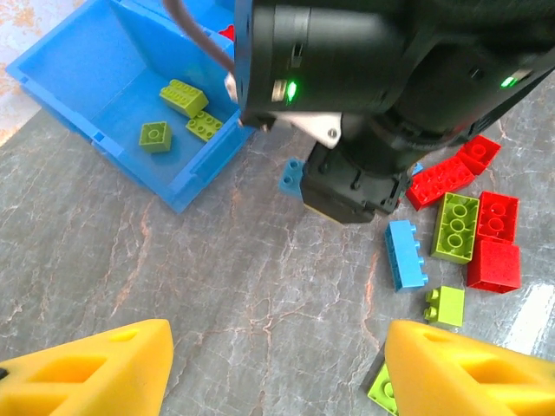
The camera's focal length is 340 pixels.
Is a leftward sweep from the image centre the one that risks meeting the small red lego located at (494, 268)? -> no
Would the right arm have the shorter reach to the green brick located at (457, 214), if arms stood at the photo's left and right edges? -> yes
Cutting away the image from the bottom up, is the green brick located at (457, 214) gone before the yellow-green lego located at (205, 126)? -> yes
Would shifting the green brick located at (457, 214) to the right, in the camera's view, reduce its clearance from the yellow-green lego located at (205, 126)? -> no
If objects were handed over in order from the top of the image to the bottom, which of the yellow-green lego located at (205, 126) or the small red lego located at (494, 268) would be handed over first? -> the yellow-green lego
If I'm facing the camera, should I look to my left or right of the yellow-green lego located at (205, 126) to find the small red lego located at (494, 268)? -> left
